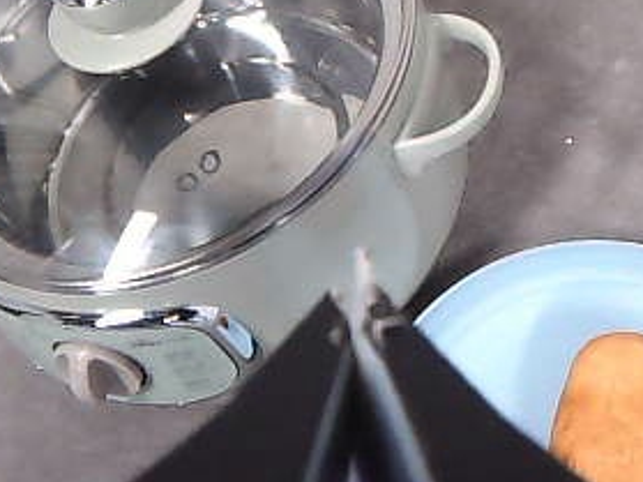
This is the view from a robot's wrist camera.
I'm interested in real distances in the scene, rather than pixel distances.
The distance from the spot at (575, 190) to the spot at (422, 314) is 106 millimetres.
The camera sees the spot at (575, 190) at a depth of 522 millimetres.
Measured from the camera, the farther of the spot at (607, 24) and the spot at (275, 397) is the spot at (607, 24).
